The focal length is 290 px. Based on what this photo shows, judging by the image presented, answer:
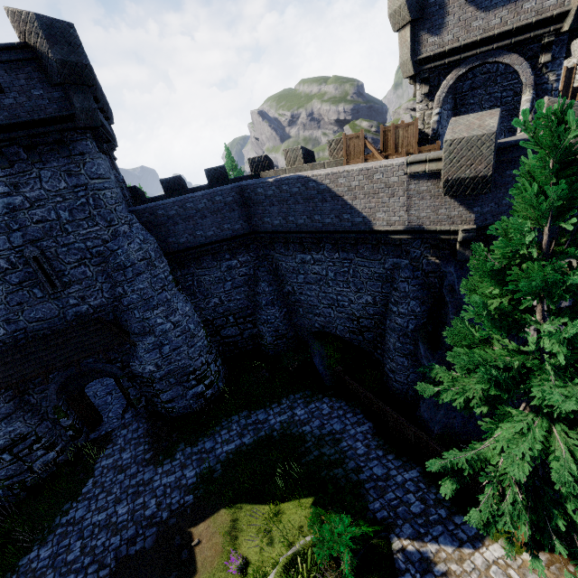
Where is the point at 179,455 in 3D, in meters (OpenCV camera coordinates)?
(-5.16, 7.83, 13.58)

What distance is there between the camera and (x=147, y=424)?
15562mm

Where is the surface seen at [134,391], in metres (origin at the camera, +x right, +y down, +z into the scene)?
(-8.31, 5.50, 15.50)

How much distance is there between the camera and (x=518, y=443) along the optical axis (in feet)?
20.9

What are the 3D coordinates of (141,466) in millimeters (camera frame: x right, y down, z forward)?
(-6878, 8266, 13461)

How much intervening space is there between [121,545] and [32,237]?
40.7 feet

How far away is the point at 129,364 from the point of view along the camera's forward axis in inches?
595

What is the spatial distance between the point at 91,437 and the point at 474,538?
17.7 metres

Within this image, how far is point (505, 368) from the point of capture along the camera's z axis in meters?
6.81

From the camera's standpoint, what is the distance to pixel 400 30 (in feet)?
39.9

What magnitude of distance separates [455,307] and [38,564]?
60.9ft

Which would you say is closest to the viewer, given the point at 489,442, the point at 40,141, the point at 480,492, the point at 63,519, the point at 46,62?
the point at 489,442

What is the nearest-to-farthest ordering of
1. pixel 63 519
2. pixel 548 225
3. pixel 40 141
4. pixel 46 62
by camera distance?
pixel 548 225 → pixel 46 62 → pixel 40 141 → pixel 63 519

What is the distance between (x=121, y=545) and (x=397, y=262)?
1554 centimetres

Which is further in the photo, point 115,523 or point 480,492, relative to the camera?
point 115,523

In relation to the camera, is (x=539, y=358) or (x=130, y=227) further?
(x=130, y=227)

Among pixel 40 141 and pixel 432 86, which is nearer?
pixel 40 141

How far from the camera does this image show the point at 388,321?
13.9 metres

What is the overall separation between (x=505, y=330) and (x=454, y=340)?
1492 millimetres

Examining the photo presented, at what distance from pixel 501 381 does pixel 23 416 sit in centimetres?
1882

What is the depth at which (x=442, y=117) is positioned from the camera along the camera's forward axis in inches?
508

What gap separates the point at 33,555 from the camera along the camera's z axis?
11.0m

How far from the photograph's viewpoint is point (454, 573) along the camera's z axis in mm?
7230
